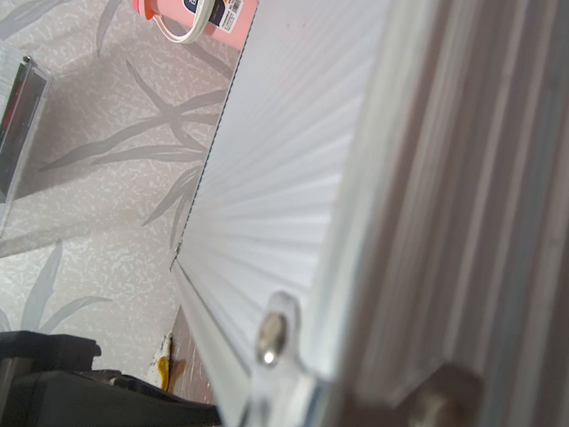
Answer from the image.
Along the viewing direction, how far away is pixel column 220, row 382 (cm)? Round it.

7

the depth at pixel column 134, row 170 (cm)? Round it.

68

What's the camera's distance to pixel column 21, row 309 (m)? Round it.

0.64

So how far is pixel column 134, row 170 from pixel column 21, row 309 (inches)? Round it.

13

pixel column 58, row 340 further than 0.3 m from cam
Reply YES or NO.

NO

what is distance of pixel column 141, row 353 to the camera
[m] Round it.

0.72

